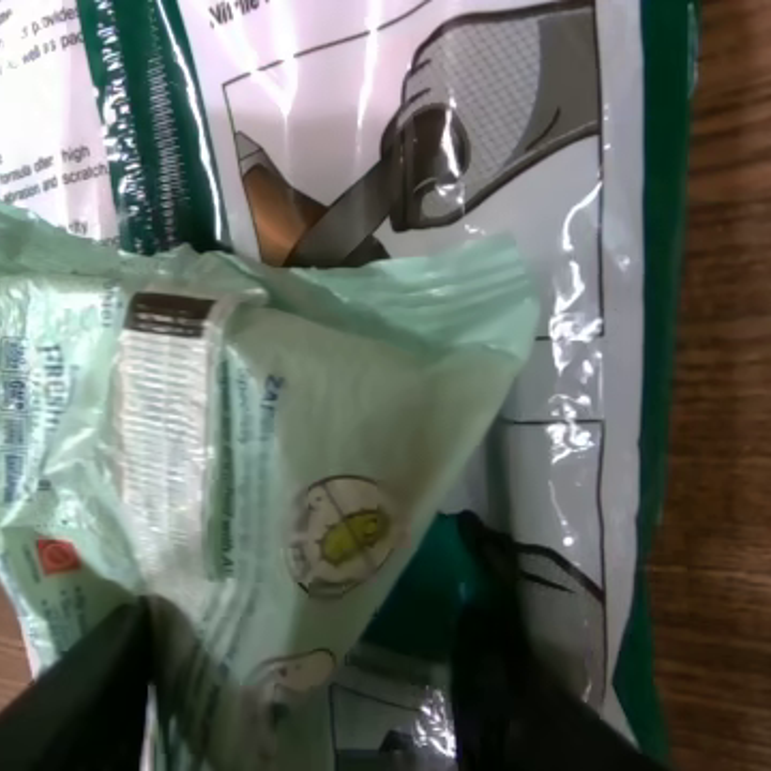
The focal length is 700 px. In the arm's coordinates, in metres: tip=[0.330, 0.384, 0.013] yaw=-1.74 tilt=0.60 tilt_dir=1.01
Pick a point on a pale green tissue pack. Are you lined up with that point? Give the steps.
Pale green tissue pack: at (225, 410)
Going straight down, the gripper lands at: (299, 639)
Gap right in the image ≈ 0.003 m
Gap up in the image ≈ 0.036 m
Image right, in the arm's axes = (cos(yaw), sin(yaw)) = (cos(-1.74), sin(-1.74)) = (-0.168, -0.986)
Image up, in the arm's axes = (-sin(yaw), cos(yaw)) = (0.986, -0.168)
Move = gap right * image right + gap up * image up = 0.003 * (-0.168, -0.986) + 0.036 * (0.986, -0.168) = (0.035, -0.009) m
Goal = tip + move = (0.330, 0.384) + (0.035, -0.009) = (0.365, 0.375) m
Length of the move = sqrt(0.035^2 + (-0.009)^2) = 0.036 m
Lined up (within 0.02 m)? 0.036 >= 0.02, so no
